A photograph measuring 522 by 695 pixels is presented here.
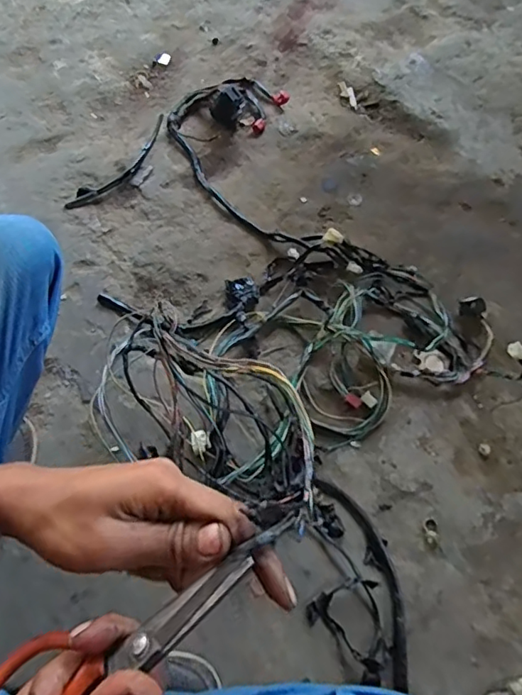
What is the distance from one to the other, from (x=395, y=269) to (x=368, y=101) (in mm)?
405

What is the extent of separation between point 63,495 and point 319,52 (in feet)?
3.64

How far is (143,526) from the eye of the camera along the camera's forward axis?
0.32m

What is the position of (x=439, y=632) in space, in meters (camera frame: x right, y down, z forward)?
(0.209, 0.337, 0.775)

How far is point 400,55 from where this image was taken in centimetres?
111.3

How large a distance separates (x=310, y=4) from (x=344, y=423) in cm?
97.0

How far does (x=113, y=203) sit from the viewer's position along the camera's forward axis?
2.957 ft

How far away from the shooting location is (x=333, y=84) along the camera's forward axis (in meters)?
1.09

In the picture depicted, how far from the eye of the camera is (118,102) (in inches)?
38.98

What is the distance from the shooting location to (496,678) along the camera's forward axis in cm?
76.5

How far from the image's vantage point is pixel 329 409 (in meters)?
0.85

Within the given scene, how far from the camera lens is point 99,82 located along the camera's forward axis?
992 millimetres

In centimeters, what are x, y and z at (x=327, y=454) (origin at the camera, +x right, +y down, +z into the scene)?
(8.7, 14.2, 82.1)

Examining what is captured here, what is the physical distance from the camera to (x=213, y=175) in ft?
3.18

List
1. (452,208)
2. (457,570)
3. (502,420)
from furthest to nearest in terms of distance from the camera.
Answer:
(452,208)
(502,420)
(457,570)

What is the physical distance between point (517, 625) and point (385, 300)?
450mm

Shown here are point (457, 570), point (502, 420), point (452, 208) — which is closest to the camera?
point (457, 570)

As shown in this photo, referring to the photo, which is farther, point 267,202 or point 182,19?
point 182,19

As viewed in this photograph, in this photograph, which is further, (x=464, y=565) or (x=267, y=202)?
(x=267, y=202)

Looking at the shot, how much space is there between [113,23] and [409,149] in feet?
2.33

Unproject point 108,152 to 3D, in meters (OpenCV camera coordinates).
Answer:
(-0.296, -0.380, 0.945)

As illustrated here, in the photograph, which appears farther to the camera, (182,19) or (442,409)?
(182,19)

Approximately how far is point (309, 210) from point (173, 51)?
0.49m
